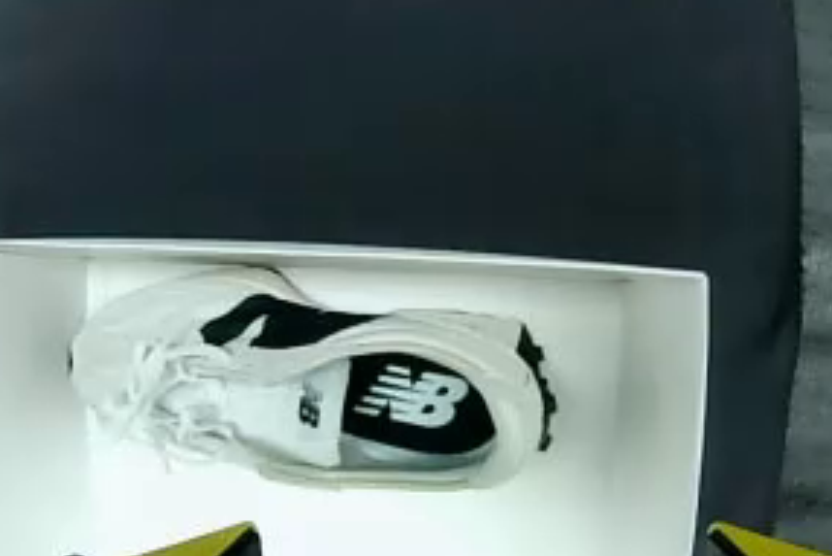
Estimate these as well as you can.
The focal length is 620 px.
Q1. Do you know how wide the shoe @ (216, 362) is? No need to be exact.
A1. 0.09 m

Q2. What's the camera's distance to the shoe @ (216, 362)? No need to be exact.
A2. 0.29 m

